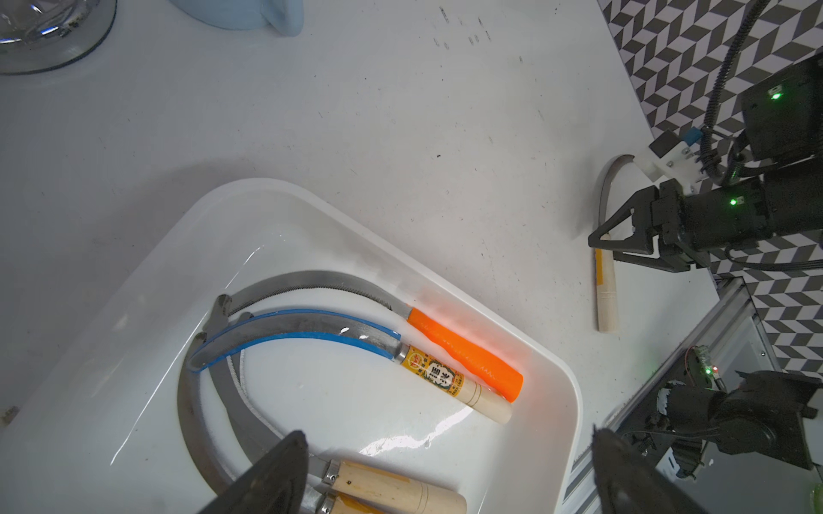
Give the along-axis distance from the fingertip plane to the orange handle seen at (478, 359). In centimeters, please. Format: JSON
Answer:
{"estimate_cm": 16.8}
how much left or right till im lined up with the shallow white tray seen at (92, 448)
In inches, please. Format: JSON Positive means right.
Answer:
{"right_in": -9.3}
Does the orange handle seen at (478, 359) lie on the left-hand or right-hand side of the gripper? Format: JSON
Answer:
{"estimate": "right"}
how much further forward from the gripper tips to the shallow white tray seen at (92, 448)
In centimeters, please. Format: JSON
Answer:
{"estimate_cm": 6.4}
